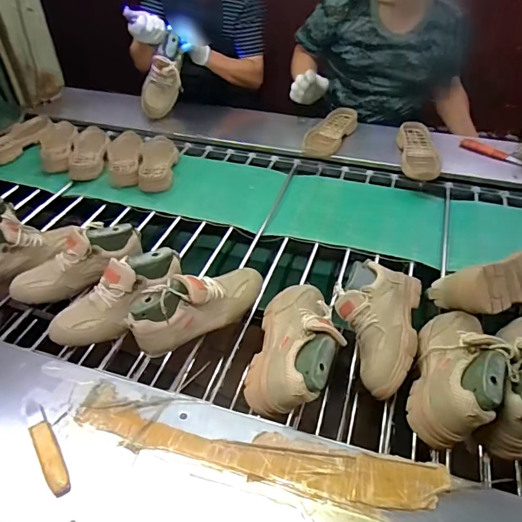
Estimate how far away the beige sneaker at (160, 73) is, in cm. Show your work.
Edge pixels: (178, 36), (147, 117)
True size across the view ≈ 28.8 cm
Size in pixels = √((178 - 147)² + (117 - 36)²) = 87 px
Focal length ≈ 440 px
Distance from the camera = focal length · true size / size in pixels = 440 · 28.8 / 87 = 145.7 cm
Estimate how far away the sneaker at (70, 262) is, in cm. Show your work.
Edge pixels: (15, 300), (132, 226)
True size across the view ≈ 28.3 cm
Size in pixels = √((132 - 15)² + (300 - 226)²) = 138 px
Distance from the camera = focal length · true size / size in pixels = 440 · 28.3 / 138 = 90.2 cm
